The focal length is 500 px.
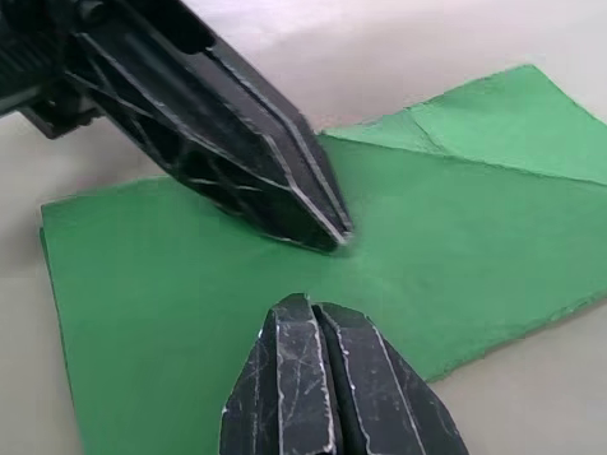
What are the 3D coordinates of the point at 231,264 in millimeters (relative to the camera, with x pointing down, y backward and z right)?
(9, -118, -17)

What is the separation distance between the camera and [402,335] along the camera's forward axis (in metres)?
0.10

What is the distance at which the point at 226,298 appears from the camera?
112 mm

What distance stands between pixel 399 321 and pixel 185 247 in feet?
0.18

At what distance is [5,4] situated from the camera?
0.10m

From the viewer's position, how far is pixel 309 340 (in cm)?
7.3

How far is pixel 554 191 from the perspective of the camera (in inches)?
5.10

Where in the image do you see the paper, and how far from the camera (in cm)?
(486,246), 11.8 cm

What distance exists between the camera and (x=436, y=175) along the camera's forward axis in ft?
0.45

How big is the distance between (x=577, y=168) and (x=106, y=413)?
0.13 m

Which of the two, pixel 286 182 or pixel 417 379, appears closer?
pixel 417 379

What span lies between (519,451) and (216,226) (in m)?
0.08

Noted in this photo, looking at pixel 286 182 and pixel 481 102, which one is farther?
pixel 481 102

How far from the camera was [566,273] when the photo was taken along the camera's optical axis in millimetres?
115

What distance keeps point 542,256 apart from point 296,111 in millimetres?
66

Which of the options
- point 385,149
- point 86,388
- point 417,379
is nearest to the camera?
point 417,379

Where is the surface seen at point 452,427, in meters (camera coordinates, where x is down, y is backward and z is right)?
(0.026, -0.064, 0.019)

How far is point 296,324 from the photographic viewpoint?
7.7 cm
